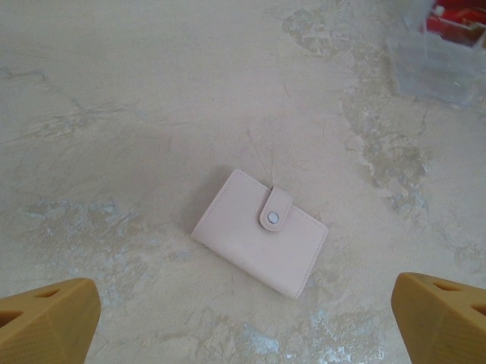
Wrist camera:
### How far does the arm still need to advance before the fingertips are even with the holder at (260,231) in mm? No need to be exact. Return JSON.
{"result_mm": 142}

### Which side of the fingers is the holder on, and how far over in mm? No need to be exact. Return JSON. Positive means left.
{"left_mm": -16}

